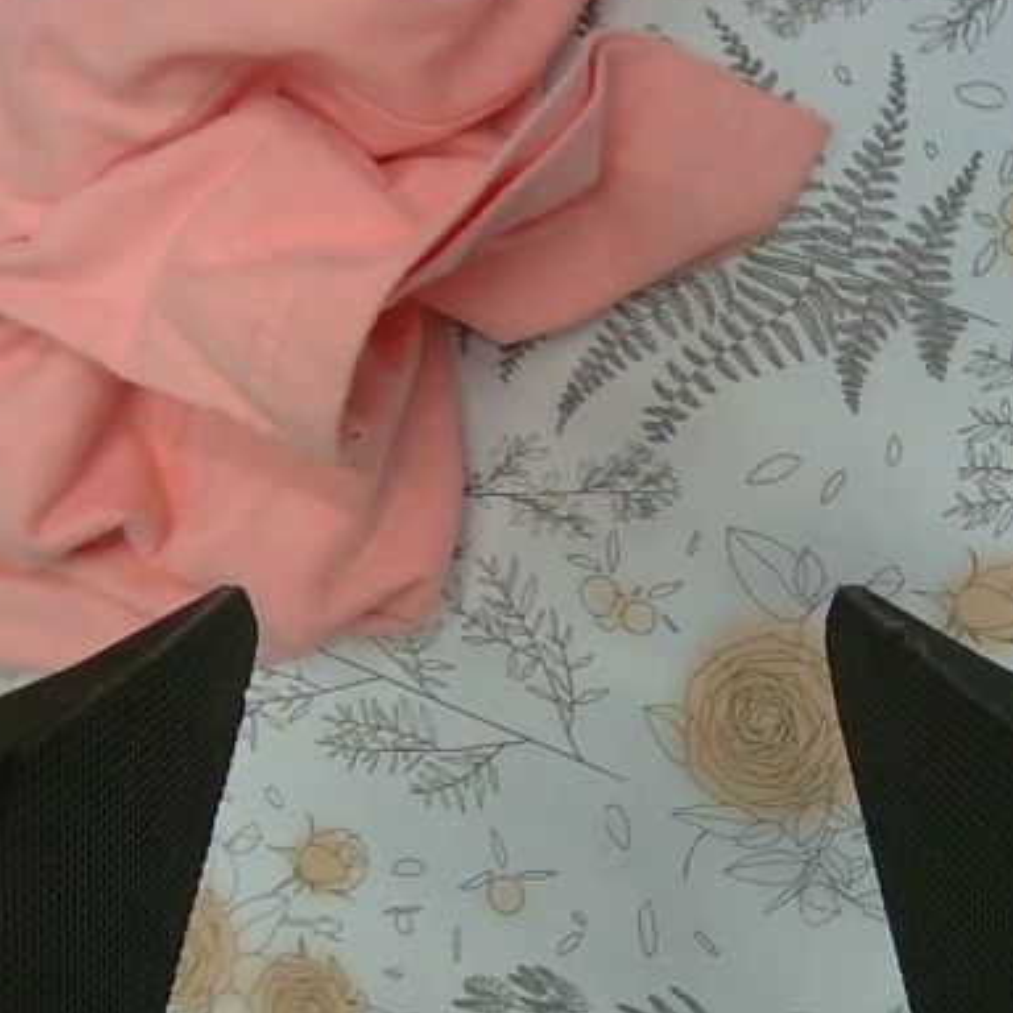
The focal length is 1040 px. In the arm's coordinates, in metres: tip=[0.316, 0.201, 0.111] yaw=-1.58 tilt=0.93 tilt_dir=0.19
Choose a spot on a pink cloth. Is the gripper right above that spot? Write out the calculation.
Pink cloth: pixel (120, 149)
Where the gripper would land: (649, 575)
Gap right in the image ≈ -0.102 m
Gap up in the image ≈ 0.090 m
Image right, in the arm's axes = (cos(yaw), sin(yaw)) = (cos(-1.58), sin(-1.58)) = (-0.009, -1.000)
Image up, in the arm's axes = (-sin(yaw), cos(yaw)) = (1.000, -0.009)
Move = gap right × image right + gap up × image up = -0.102 × (-0.009, -1.000) + 0.090 × (1.000, -0.009) = (0.091, 0.101) m
Target = tip + move = (0.316, 0.201) + (0.091, 0.101) = (0.407, 0.302) m
Distance to move = √(0.091² + 0.101²) = 0.136 m
Lined up (within 0.02 m)? 0.136 ≥ 0.02, so no
